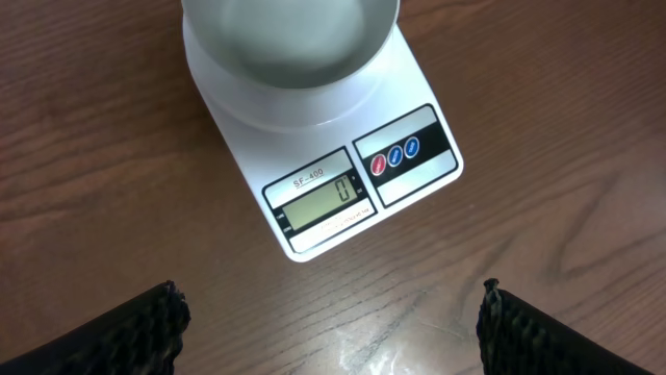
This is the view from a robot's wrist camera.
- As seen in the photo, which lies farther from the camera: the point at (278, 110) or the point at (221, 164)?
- I'd go with the point at (221, 164).
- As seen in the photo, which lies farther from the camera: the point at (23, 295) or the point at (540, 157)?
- I'd go with the point at (540, 157).
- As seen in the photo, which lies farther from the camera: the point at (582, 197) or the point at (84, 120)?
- I'd go with the point at (582, 197).
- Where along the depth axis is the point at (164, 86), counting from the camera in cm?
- Looks like 25.5 centimeters.
